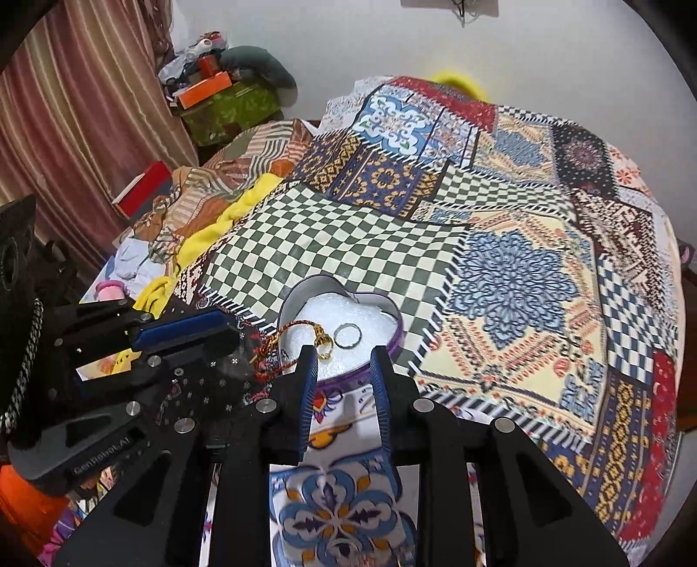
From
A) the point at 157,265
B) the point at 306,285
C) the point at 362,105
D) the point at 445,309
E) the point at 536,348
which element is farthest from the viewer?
the point at 157,265

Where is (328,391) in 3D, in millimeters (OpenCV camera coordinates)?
(-8, 77, 192)

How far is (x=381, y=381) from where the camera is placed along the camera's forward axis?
94mm

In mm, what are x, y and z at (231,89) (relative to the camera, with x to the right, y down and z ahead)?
(-567, -1047, 1050)

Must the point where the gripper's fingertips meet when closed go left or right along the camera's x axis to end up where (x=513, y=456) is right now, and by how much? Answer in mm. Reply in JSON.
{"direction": "right", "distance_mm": 46}

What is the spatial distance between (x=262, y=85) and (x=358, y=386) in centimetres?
164.2

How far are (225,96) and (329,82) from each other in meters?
0.560

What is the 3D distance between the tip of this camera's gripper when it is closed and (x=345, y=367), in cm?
6.2

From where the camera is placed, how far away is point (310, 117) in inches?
55.71

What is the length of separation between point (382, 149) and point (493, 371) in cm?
35.9

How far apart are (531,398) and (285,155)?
89.8 centimetres

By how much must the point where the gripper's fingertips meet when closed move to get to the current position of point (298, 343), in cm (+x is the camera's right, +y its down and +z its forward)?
(-3.4, 0.7, 8.0)

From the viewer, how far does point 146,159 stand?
4.031 feet

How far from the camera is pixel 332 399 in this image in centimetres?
19.9

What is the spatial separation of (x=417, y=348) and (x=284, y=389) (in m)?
0.144

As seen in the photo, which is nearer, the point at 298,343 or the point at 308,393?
the point at 308,393

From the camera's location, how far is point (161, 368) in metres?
0.098

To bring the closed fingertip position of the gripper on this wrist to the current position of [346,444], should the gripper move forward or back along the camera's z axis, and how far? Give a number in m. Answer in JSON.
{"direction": "forward", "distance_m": 0.026}

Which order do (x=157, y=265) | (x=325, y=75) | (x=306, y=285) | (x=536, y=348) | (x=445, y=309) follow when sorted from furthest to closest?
1. (x=325, y=75)
2. (x=157, y=265)
3. (x=306, y=285)
4. (x=445, y=309)
5. (x=536, y=348)

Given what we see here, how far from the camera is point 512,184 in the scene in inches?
13.34

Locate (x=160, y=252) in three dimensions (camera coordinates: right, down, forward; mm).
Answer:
(-485, -97, 607)

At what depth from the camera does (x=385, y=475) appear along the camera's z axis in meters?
0.131

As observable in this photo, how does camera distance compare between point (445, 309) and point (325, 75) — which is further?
point (325, 75)

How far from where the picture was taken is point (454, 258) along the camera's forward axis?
0.778 feet

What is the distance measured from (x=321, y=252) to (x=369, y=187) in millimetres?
147

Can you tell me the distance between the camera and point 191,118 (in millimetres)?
1162
